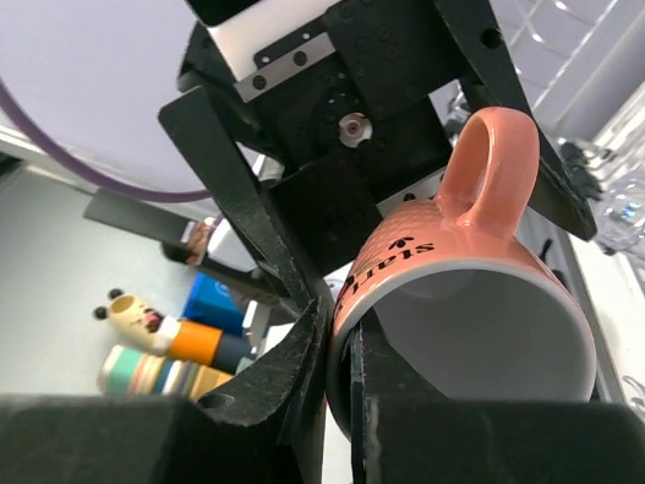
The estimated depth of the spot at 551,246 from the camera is 24.8 inches.
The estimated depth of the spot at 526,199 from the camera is 4.7 inches.
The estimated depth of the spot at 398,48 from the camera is 7.8 inches.
